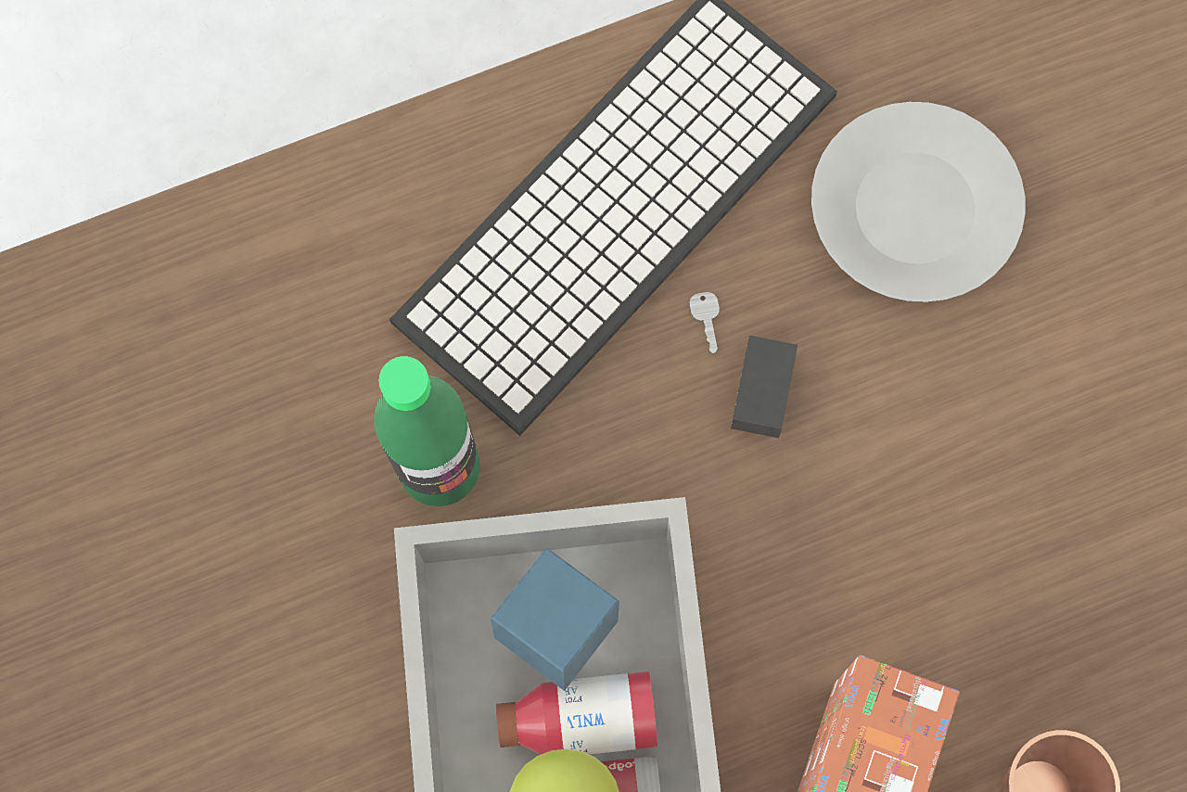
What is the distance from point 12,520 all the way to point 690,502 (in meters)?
0.492

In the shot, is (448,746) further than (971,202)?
No

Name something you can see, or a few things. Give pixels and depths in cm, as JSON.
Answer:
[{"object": "keyboard", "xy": [612, 210], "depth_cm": 142.7}, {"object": "block", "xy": [555, 619], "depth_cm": 125.8}]

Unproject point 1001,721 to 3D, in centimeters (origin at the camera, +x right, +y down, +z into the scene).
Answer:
(28.5, 22.8, 134.0)

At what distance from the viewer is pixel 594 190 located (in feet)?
4.706

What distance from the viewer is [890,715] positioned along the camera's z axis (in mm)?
1188

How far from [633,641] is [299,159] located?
1.467 ft

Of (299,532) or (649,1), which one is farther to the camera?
(649,1)

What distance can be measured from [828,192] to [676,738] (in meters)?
0.419

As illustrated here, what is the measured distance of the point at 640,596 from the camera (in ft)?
4.475

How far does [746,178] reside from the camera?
4.707 ft

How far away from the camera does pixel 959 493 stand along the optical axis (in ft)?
4.537

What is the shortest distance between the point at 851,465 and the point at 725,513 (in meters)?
0.099

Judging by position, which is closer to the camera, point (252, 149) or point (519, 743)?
point (519, 743)

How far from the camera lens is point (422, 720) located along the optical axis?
4.174 ft

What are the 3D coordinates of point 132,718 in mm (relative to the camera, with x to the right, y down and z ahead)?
(-325, 227, 1350)

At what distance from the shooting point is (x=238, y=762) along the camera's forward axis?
1.341 m

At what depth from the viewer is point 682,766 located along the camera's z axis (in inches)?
52.45
